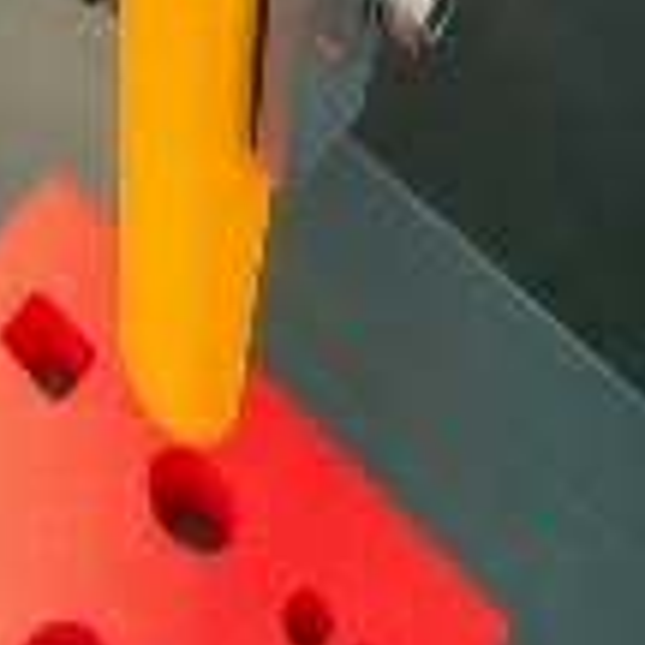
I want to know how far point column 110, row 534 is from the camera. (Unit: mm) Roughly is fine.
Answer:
That's 342 millimetres.
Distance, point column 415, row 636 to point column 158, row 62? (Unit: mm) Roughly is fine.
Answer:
Just about 245 millimetres.
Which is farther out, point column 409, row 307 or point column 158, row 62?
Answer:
Point column 409, row 307 is the farther one.
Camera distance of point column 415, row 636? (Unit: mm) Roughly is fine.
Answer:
The camera is 348 millimetres from point column 415, row 636.
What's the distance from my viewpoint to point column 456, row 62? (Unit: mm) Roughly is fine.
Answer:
433 millimetres from the camera.
